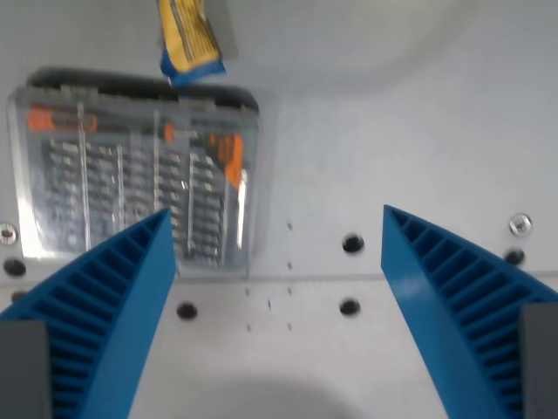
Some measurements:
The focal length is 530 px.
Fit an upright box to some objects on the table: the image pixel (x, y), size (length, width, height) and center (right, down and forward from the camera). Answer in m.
- clear plastic toolbox: [89, 164]; [0.169, 0.127, 0.023]; [-0.105, -0.020, 0.391] m

